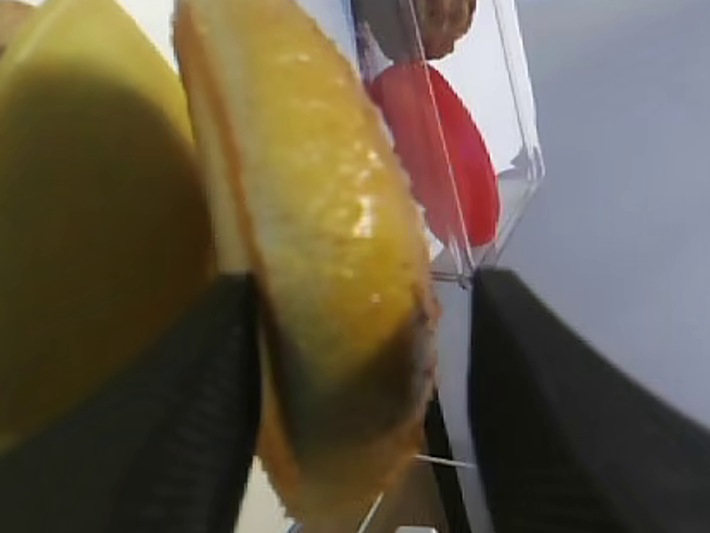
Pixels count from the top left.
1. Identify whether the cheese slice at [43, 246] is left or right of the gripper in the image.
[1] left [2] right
1
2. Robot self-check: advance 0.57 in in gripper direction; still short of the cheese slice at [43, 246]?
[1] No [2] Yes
2
